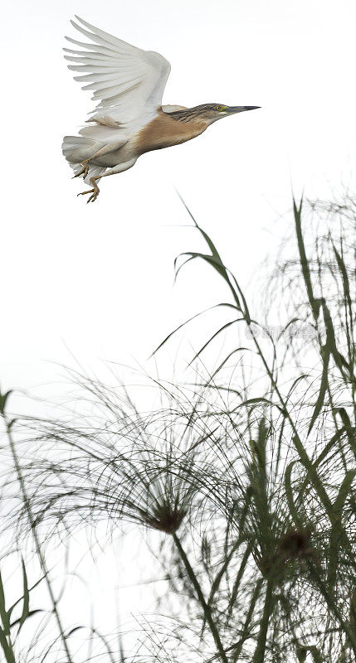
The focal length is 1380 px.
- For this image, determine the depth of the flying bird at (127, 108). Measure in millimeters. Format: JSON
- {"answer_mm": 2822}
